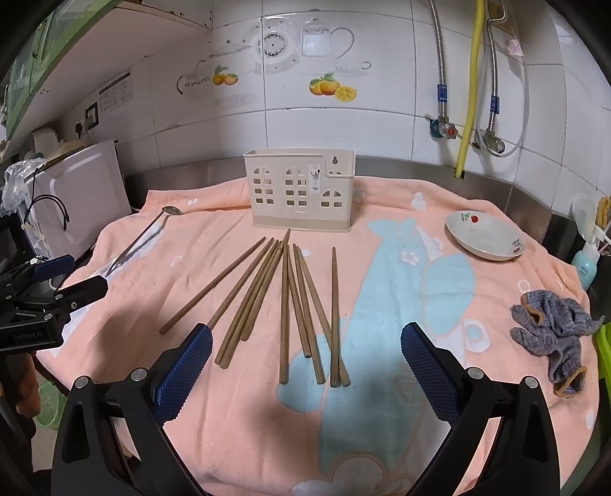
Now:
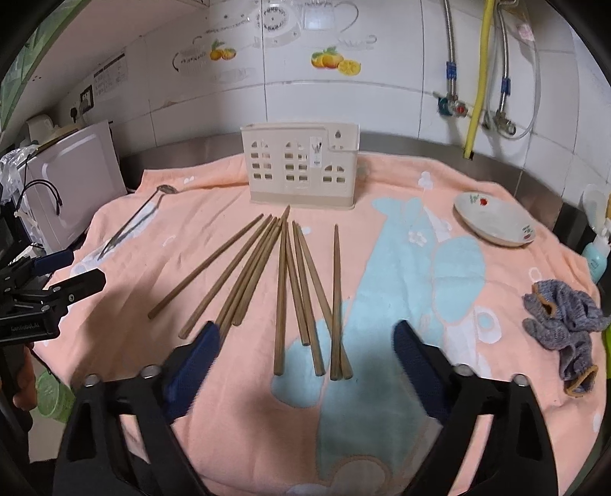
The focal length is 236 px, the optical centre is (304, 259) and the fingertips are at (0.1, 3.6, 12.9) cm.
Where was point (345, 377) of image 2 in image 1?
[344, 385]
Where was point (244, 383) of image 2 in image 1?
[253, 391]
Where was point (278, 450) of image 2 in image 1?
[285, 451]
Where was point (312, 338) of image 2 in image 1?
[313, 351]
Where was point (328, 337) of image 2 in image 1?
[327, 350]
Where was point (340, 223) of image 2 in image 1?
[338, 245]
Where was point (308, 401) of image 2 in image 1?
[311, 406]
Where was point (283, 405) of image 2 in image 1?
[288, 410]
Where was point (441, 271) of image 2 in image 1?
[432, 287]
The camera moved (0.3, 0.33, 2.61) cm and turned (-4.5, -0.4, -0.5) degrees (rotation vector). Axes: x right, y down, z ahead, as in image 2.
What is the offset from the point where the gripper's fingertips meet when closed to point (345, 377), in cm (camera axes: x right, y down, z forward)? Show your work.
In image 1: (344, 385)
Lens distortion: too large to triangulate
Estimated depth ~ 17.6 cm
Right of the camera ~ 3.4 cm
Down from the camera ~ 9.8 cm
Offset = (right, down, depth) - fingertips = (3.4, 9.8, 17.6) - (0.1, 3.6, 12.9) = (3.3, 6.2, 4.7) cm
Between the fingers? no
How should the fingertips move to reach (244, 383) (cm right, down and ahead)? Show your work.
In image 1: (253, 391)
Lens distortion: too large to triangulate
Estimated depth ~ 17.3 cm
Right of the camera ~ -5.0 cm
Down from the camera ~ 10.4 cm
Offset = (right, down, depth) - fingertips = (-5.0, 10.4, 17.3) - (0.1, 3.6, 12.9) = (-5.1, 6.8, 4.4) cm
Between the fingers? no
